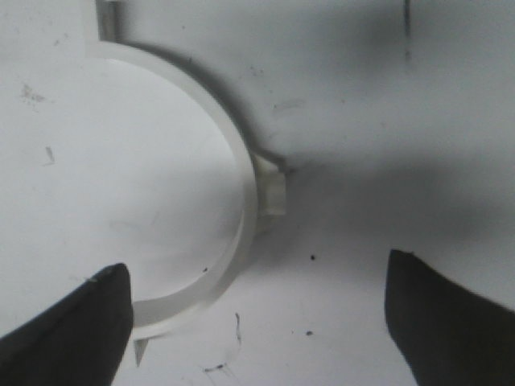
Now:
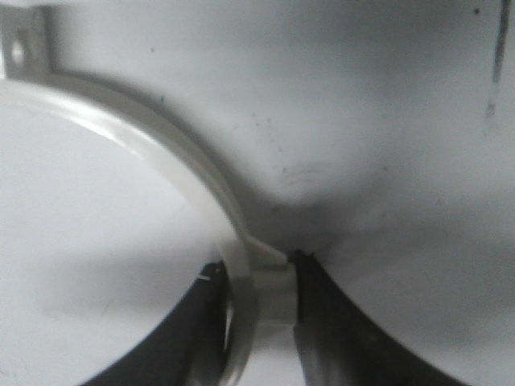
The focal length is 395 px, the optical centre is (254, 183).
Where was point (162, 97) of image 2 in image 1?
[190, 58]
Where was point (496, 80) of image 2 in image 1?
[408, 35]
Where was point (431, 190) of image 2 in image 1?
[375, 115]
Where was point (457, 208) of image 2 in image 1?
[394, 127]
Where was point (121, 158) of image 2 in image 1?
[163, 103]
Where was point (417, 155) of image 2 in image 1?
[363, 91]
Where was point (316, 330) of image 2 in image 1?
on the gripper
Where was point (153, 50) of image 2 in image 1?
[183, 27]
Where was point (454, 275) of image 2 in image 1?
[398, 178]
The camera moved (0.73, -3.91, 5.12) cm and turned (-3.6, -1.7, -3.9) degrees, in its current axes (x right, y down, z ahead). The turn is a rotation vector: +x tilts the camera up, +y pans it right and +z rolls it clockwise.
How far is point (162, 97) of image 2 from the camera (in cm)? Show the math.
Match in image 1: (190, 58)
Lens distortion: small
With the camera's turn undone = (190, 58) rotated by (3.6, 1.7, 3.9) degrees = (210, 27)
Shift in y = 27 - 97 = -70 px
Pixels from centre = 27 - 183 = -156 px
Depth = (focal length * move down - pixels from centre * move ahead) / shift = (395 * (-3.91) - (-156) * 5.12) / (-70) = (-1544.45 - (-798.72)) / (-70) = -745.73 / (-70) = 10.7 cm
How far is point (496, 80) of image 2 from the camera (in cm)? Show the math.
Match in image 1: (408, 35)
Lens distortion: small
With the camera's turn undone = (408, 35) rotated by (3.6, 1.7, 3.9) degrees = (437, 16)
Shift in y = 16 - 80 = -64 px
Pixels from centre = 16 - 183 = -167 px
Depth = (focal length * move down - pixels from centre * move ahead) / shift = (395 * (-3.91) - (-167) * 5.12) / (-64) = (-1544.45 - (-855.04)) / (-64) = -689.41 / (-64) = 10.8 cm
